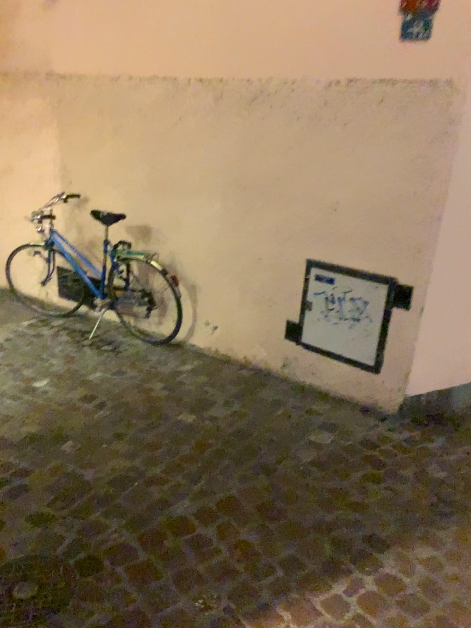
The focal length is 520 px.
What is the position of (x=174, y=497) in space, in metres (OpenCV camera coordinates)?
(-0.23, 0.74, 2.03)

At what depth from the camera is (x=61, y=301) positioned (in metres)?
4.61

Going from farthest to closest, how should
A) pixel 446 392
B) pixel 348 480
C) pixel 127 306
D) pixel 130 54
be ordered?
1. pixel 127 306
2. pixel 130 54
3. pixel 446 392
4. pixel 348 480

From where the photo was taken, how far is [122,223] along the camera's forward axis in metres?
3.91

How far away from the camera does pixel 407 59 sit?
7.97ft

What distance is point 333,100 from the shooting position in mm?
2695

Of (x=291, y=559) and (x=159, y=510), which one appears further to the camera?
(x=159, y=510)

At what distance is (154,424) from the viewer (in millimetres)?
2611

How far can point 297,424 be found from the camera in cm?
266

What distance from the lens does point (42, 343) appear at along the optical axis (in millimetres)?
3672

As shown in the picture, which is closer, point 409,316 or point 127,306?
point 409,316

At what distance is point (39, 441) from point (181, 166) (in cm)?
196

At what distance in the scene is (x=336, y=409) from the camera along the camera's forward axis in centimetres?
285

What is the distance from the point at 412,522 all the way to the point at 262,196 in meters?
1.92

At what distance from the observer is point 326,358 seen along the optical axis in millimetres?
3051

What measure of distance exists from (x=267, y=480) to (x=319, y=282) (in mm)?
1229

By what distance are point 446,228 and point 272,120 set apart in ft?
3.77

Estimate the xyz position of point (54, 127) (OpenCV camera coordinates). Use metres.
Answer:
(-1.48, -1.47, 4.27)

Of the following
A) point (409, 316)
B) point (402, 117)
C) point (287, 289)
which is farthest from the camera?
point (287, 289)

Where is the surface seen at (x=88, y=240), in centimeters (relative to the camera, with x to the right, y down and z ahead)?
(-113, -52, 404)

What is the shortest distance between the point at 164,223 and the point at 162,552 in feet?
7.87

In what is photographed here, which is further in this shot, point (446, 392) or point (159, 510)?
point (446, 392)

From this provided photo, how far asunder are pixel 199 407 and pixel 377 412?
0.97 metres
